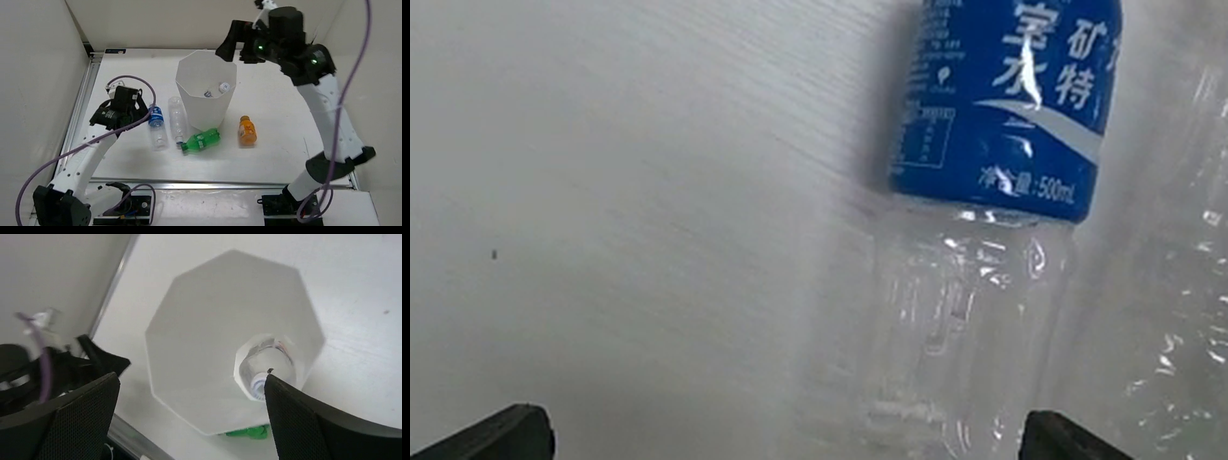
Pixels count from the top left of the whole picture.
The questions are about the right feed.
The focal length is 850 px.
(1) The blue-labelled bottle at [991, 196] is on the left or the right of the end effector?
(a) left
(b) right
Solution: b
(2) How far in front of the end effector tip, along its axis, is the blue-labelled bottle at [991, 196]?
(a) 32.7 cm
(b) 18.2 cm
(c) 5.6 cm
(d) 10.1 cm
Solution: d
